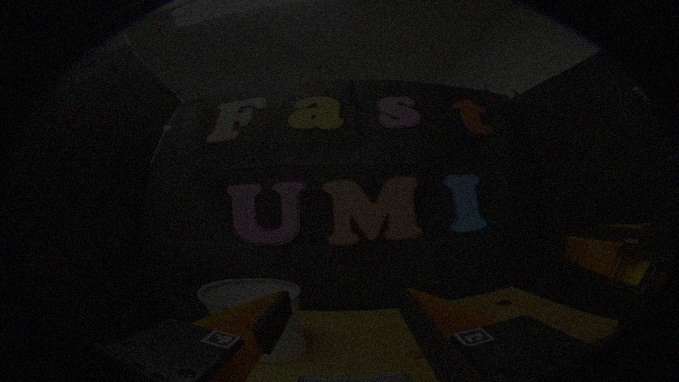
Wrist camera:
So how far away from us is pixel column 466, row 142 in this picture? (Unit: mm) 772
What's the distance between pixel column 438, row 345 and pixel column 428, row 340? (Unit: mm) 14
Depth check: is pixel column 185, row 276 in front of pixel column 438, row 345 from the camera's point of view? Nope
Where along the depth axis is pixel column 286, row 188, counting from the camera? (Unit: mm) 762
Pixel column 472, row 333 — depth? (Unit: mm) 58
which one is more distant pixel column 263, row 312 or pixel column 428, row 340 pixel column 263, row 312
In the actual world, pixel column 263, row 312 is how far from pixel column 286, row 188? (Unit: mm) 682
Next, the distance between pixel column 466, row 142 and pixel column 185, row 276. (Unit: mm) 1308
